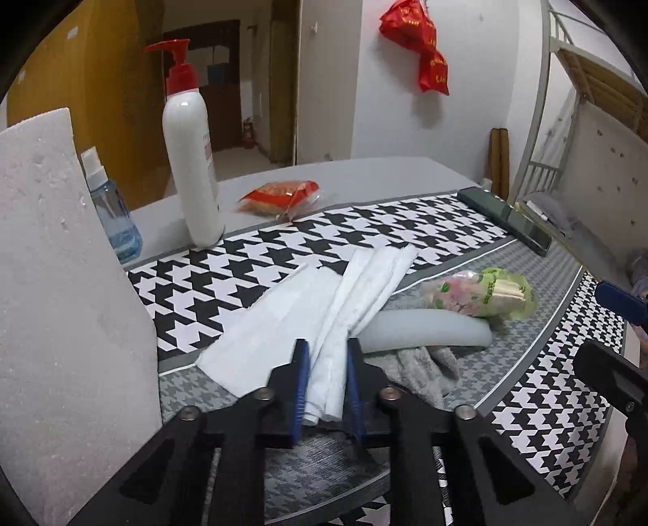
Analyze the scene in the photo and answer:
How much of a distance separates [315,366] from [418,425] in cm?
6.0

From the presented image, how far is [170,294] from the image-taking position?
0.178 metres

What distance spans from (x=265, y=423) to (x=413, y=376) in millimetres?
80

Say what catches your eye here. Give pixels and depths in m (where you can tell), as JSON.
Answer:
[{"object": "folded white cloth", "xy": [357, 299], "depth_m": 0.128}, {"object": "grey sock", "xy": [421, 370], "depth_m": 0.117}, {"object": "white foam tube", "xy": [425, 330], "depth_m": 0.125}, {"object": "houndstooth mat", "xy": [364, 226], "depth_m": 0.251}, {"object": "foam block", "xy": [60, 283]}]

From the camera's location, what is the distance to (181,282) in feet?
0.616

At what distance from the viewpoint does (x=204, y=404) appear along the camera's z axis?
12.0 centimetres

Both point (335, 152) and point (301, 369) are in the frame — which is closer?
point (301, 369)

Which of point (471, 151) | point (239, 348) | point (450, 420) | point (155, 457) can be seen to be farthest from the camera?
point (471, 151)

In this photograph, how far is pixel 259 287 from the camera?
187 millimetres

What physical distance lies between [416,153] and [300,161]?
922mm

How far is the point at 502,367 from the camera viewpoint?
0.457 ft

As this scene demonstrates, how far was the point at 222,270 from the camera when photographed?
0.652 feet

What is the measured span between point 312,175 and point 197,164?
21.0cm

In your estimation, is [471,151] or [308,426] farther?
[471,151]

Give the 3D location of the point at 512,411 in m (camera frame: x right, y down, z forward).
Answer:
(0.124, 0.086, 0.115)

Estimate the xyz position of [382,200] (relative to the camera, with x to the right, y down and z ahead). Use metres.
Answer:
(0.072, -0.104, 0.300)

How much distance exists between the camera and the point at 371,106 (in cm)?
102.4

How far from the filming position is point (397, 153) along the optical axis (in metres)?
1.289
